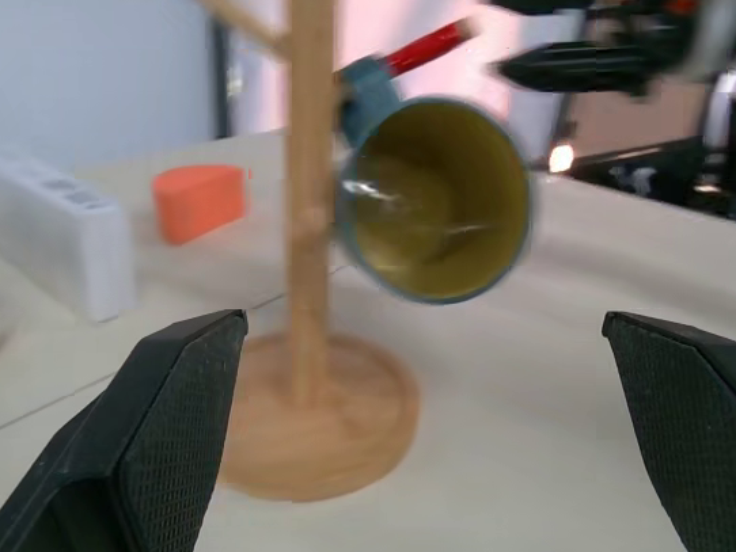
Along the viewing direction, how far away is the spot at pixel (14, 261)? Measure in centimeters.
Answer:
42.8 cm
Is the spot at pixel (528, 83) farther from the camera than the spot at pixel (215, 185), or is it the other way around?
Answer:
The spot at pixel (215, 185)
In this picture, how far from the camera is the spot at pixel (428, 37)? Measure in centimeters.
Answer:
21.8 cm
Ranking the spot at pixel (332, 379) and the spot at pixel (140, 455) by distance from the camera, which comes out farther?
Answer:
The spot at pixel (332, 379)
So how far is the spot at pixel (528, 83) from the spot at pixel (428, 37)? Measure in centimeters.
Answer:
10.4 cm
camera to the spot at pixel (182, 365) distance pls
Measure in centimeters.
Answer:
7.3 cm
